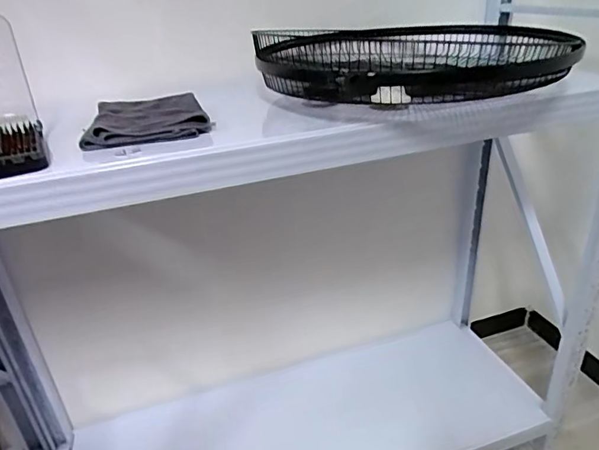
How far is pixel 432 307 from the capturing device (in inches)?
53.58

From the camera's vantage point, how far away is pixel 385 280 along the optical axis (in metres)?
1.293

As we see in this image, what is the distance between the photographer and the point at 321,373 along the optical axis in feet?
4.194

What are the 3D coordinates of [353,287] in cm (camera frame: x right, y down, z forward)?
(14.4, 16.8, 126.9)

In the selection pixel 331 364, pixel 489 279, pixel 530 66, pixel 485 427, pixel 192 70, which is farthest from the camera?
pixel 489 279

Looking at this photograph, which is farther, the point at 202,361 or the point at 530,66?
the point at 202,361

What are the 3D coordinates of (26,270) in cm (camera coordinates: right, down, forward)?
(-59.9, 10.1, 104.0)

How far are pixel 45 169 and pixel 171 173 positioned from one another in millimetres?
145

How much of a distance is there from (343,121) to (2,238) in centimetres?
76.9

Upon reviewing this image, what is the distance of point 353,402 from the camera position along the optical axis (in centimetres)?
125.9

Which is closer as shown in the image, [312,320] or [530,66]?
[530,66]

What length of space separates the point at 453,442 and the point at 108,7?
3.964 ft

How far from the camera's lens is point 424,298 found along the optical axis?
1346 mm

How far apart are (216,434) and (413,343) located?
582 mm

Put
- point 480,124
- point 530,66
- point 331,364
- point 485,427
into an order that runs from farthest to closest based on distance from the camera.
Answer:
point 331,364 → point 485,427 → point 480,124 → point 530,66

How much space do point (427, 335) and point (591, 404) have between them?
44.3cm

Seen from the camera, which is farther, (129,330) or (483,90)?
(129,330)

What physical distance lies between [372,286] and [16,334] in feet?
2.787

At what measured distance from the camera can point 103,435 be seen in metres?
1.190

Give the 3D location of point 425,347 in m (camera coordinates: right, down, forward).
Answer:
(0.347, 0.338, 1.300)

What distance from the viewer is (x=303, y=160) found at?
0.627m

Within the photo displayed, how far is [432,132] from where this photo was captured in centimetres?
67.1

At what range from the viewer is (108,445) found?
1.191 m
